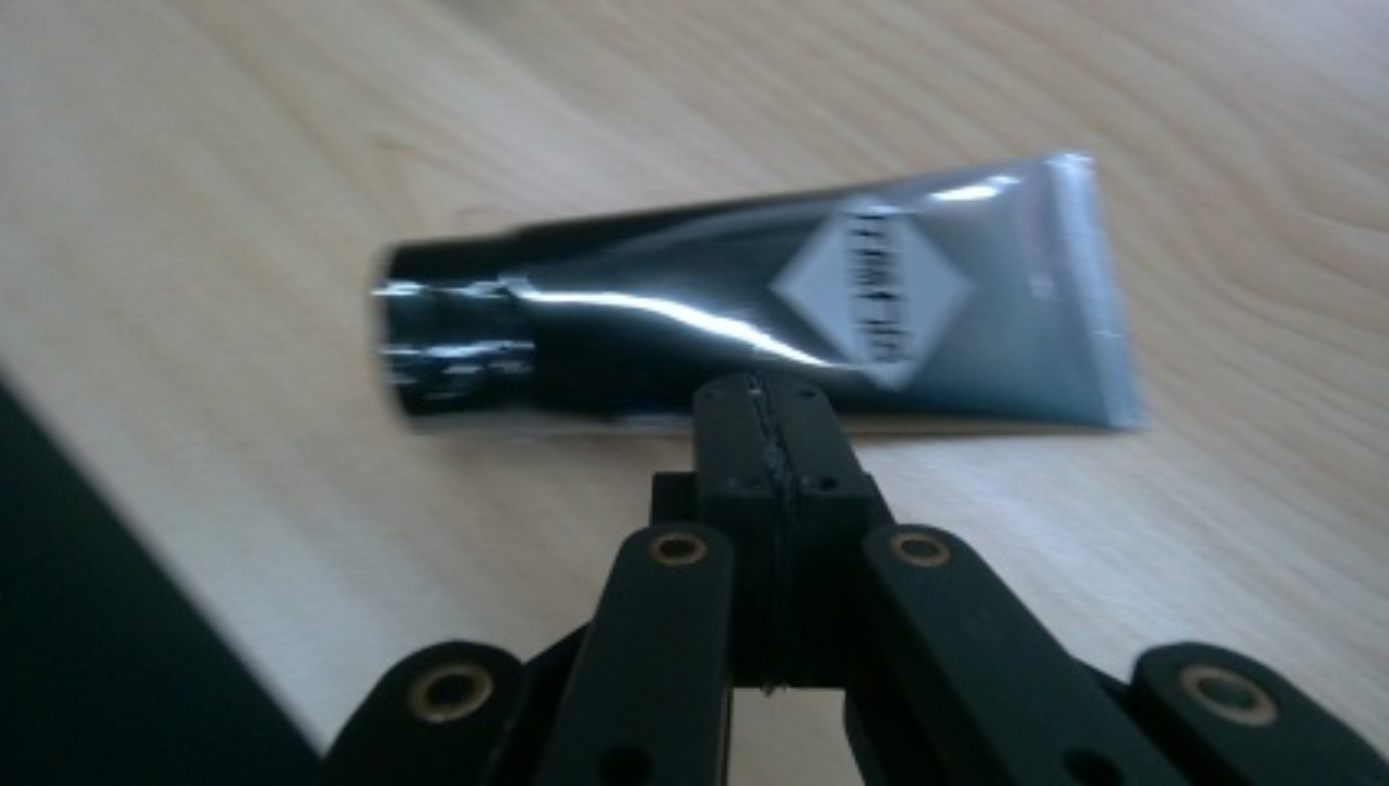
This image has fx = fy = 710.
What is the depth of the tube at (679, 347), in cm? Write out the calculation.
Real size ≈ 14.6 cm
Endpoints: (393, 388), (1110, 287)
Size in pixels = √((1110 - 393)² + (388 - 287)²) = 724 px
Distance from the camera = focal length × real size / size in pixels = 710 × 14.6 / 724 = 14.3 cm
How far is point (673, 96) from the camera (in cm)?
17.2
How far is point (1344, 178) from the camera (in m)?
0.156
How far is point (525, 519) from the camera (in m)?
0.152
